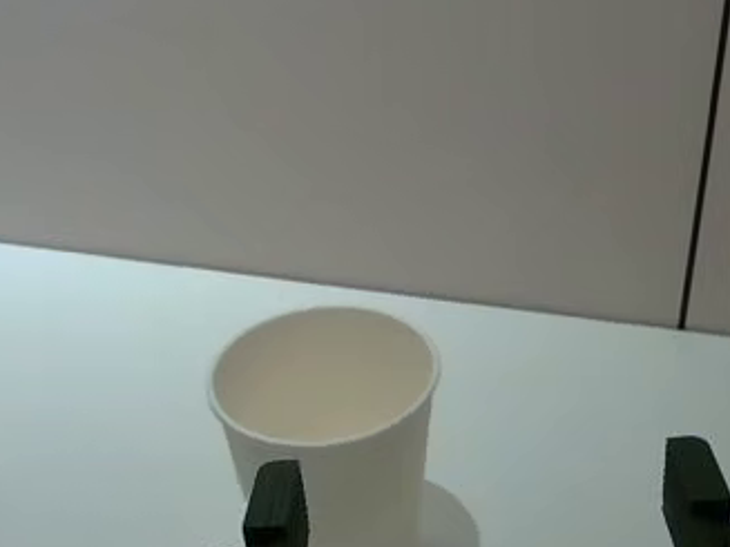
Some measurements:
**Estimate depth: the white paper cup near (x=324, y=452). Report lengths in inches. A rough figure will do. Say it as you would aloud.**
Thirteen inches

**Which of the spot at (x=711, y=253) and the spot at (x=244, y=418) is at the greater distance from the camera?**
The spot at (x=711, y=253)

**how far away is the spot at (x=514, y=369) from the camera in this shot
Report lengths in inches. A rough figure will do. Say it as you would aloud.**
Twenty-one inches

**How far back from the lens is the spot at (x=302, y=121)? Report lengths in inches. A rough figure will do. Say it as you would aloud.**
Twenty-two inches

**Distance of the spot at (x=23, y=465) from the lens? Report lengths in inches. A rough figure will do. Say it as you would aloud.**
Twenty inches

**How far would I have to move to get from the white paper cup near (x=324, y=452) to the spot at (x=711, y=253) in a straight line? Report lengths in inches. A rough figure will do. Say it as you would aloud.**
Twelve inches

